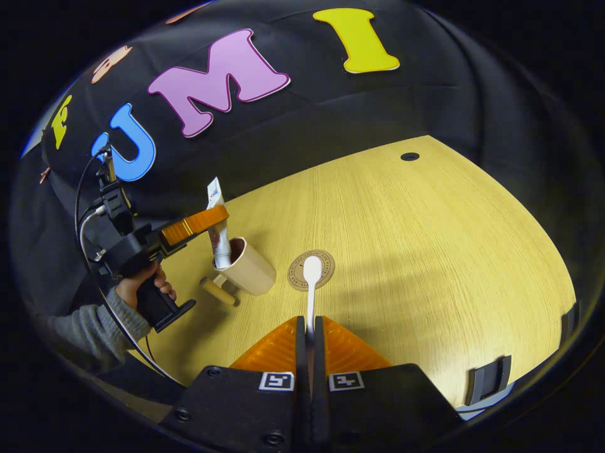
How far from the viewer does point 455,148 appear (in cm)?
49.3

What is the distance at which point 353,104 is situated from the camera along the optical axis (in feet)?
1.582

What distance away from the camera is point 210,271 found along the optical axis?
0.492 metres

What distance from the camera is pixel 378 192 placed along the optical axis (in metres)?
0.421

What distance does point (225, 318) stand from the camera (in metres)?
0.339

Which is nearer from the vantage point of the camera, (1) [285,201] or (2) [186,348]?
(2) [186,348]

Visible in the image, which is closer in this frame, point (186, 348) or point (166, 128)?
point (186, 348)

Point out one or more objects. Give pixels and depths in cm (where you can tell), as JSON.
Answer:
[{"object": "white toothbrush", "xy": [312, 283]}, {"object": "beige cup", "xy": [247, 267], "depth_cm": 31.9}]

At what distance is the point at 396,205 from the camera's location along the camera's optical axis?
1.194ft

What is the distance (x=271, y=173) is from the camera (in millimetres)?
696

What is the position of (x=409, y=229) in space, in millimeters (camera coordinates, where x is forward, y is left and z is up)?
(308, -181, -4)

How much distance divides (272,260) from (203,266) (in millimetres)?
256

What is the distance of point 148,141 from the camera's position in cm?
48.9

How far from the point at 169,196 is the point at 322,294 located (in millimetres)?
768

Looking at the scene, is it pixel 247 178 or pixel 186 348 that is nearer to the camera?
pixel 186 348

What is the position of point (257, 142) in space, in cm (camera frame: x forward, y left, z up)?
(58.4, 14.4, 30.6)

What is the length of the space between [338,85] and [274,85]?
0.591 ft

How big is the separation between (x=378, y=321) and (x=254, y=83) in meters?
0.666
